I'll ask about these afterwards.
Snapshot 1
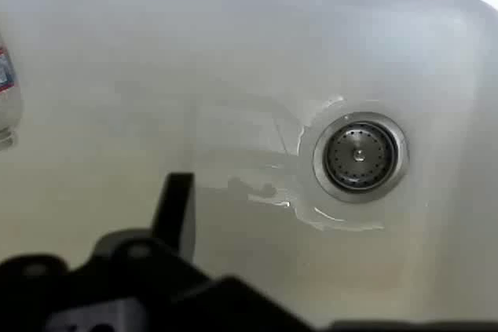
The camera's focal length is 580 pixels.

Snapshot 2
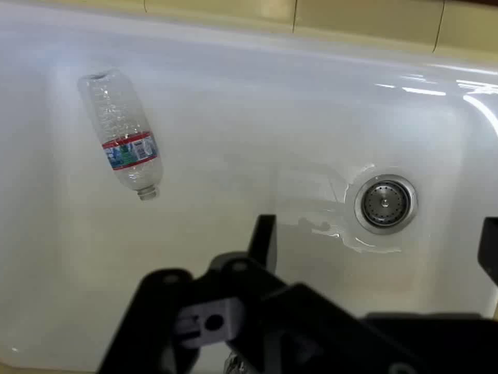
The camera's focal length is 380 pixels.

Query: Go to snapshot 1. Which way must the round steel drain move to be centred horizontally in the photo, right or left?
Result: Left.
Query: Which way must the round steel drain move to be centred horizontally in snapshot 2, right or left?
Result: Left.
